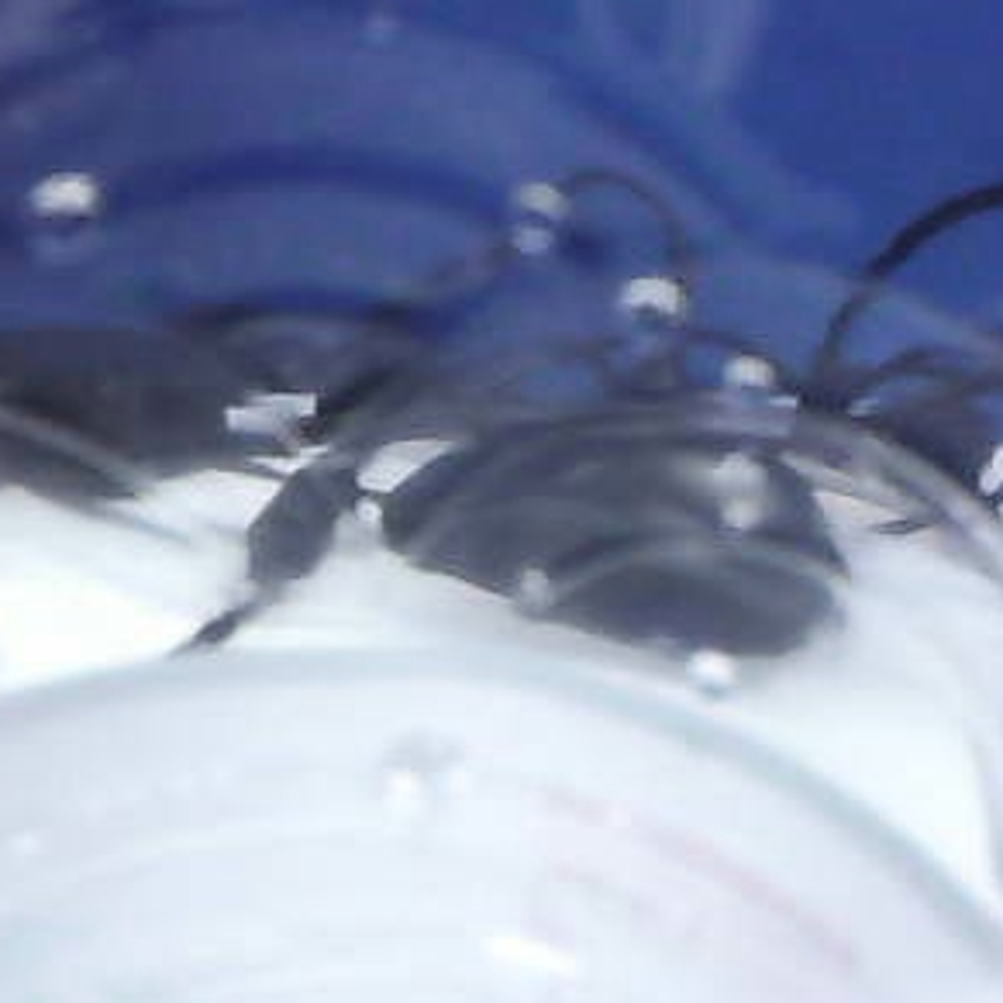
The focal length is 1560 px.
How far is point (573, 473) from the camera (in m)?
0.338
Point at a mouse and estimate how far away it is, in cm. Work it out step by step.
Location: (660, 542)
Edges: (385, 521), (843, 556)
Size in the image = √((843 - 385)² + (556 - 521)²) = 459 px
Real size ≈ 10.1 cm
Depth = focal length × real size / size in the image = 1560 × 10.1 / 459 = 34.3 cm
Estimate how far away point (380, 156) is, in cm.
57.1
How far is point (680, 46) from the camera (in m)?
0.527
